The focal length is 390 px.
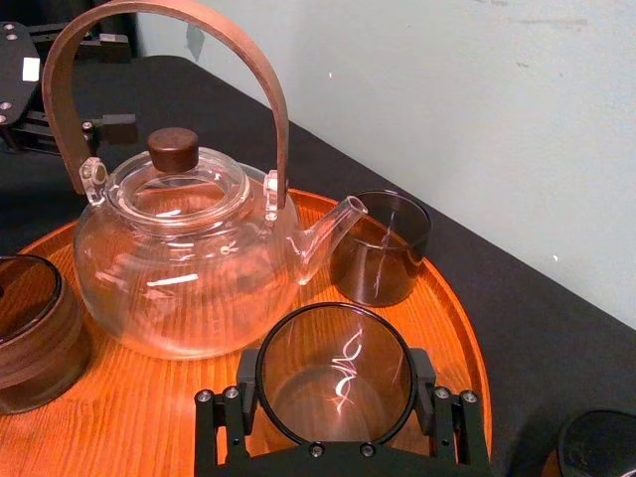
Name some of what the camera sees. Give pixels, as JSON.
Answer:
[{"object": "glass", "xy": [336, 369]}]

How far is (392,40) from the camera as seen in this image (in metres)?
0.371

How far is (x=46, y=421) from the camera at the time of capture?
0.689 feet

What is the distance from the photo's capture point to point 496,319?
290 mm

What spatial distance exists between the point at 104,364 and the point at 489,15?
36.4cm

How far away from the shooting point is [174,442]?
0.206 metres

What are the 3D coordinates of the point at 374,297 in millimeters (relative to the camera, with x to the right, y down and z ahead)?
(38, 38, 278)

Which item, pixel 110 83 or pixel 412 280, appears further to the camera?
pixel 110 83

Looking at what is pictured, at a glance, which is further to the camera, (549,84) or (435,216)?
(435,216)

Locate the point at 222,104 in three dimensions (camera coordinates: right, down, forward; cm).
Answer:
(-14.5, -20.6, 57.5)

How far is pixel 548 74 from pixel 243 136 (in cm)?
34.1

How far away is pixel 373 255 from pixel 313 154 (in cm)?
25.0

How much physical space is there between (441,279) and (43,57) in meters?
0.322

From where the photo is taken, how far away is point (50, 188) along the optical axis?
38.6cm

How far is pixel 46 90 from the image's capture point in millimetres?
186

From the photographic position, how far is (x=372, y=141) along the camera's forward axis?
1.455ft

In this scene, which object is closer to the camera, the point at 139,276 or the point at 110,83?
the point at 139,276

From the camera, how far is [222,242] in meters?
0.213
